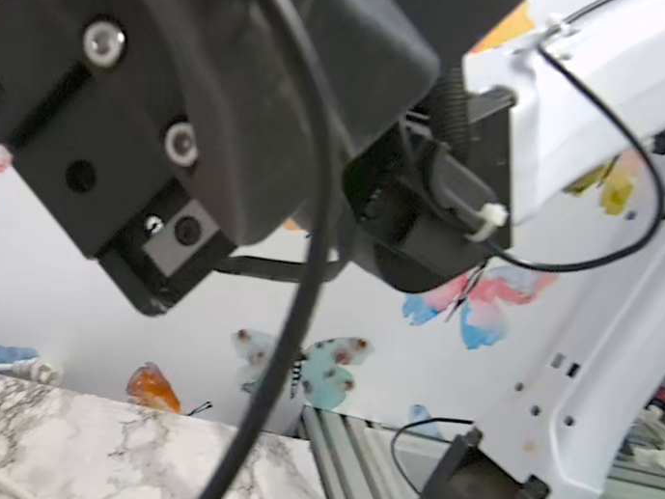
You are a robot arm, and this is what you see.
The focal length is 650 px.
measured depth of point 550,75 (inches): 12
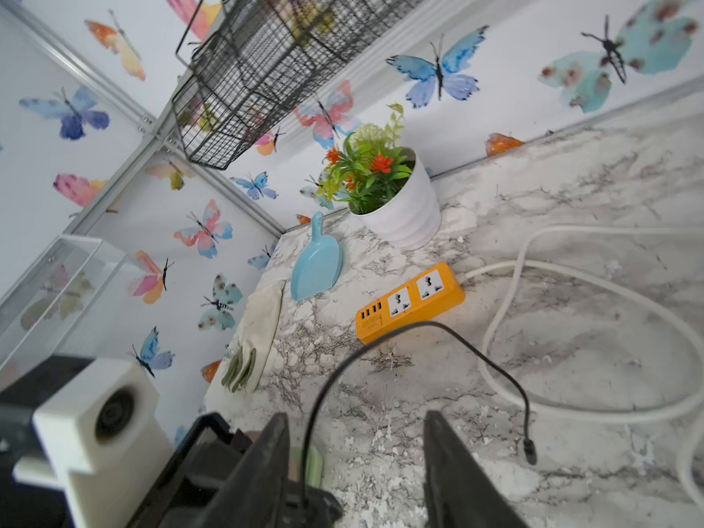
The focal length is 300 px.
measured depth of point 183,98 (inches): 23
